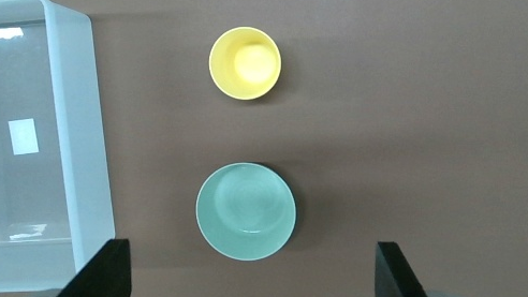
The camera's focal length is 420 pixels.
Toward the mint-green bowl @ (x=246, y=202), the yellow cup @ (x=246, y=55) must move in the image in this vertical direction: down.
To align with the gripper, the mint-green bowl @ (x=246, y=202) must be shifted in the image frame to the right.
